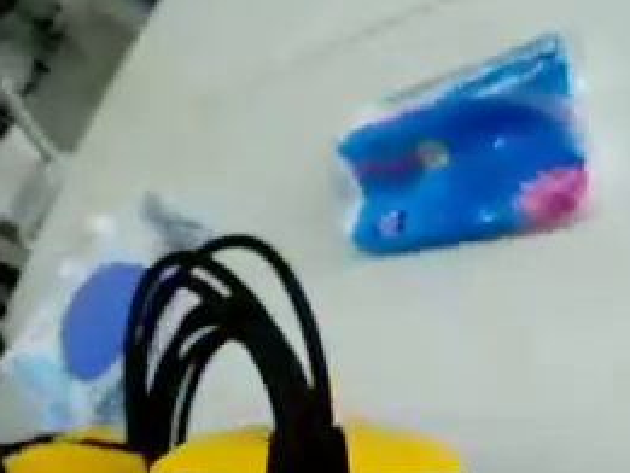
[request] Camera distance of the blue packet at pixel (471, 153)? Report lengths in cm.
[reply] About 24.6 centimeters.
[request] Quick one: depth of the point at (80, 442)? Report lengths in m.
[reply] About 0.159 meters.
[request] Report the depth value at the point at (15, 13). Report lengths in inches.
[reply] About 151.7 inches.
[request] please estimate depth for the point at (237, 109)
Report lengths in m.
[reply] About 0.467 meters.
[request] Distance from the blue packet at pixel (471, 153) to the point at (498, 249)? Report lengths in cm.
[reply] About 5.3 centimeters.
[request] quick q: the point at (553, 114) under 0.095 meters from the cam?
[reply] No.
